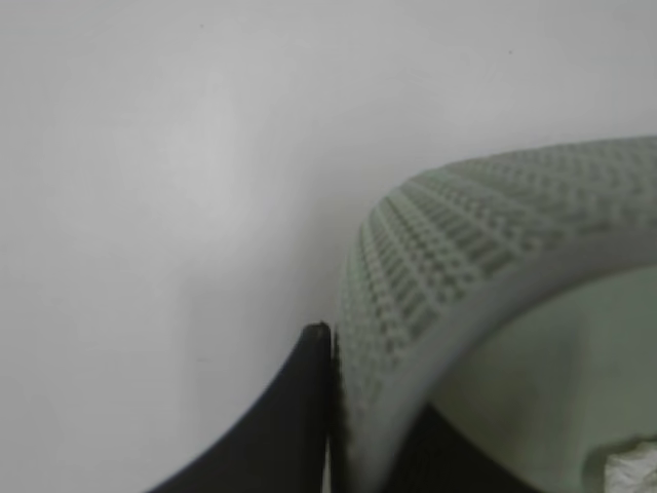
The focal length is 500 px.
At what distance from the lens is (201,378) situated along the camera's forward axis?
23.7 cm

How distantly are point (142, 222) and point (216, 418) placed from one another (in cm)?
9.9

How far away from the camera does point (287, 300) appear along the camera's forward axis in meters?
0.239

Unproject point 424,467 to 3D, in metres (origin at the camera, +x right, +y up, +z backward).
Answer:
(0.012, -0.031, -0.066)

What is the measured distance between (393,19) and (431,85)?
3.3 cm

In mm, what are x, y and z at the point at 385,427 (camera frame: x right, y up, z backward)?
(9, -30, -77)

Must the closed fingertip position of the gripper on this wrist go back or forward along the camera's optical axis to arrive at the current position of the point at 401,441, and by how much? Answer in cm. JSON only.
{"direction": "back", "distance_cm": 4.8}

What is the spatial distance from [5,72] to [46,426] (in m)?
0.155

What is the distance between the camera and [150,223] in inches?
8.84

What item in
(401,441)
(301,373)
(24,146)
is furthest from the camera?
(24,146)

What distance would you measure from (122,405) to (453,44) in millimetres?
222

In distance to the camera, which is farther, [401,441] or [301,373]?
[301,373]

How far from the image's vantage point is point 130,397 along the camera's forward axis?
23.4 cm

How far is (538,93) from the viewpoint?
232 millimetres

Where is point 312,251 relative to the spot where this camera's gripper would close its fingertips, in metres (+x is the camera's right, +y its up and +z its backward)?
(-0.010, 0.022, -0.116)

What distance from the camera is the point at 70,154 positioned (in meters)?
0.216

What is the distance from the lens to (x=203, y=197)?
8.91 inches

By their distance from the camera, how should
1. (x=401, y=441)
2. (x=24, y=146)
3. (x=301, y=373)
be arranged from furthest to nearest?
(x=24, y=146)
(x=301, y=373)
(x=401, y=441)

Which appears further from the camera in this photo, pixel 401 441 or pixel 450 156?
pixel 450 156

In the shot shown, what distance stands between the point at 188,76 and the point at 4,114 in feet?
0.250

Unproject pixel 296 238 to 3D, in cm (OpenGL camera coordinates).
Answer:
(-1.5, -0.4, -23.5)

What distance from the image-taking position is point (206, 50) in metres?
0.219

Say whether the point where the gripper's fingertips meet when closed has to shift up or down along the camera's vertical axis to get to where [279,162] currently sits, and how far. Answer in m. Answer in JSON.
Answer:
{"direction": "up", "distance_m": 0.062}

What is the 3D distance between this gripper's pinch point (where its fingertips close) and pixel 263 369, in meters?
0.130

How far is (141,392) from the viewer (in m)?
0.234

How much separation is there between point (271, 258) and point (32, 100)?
12.0cm
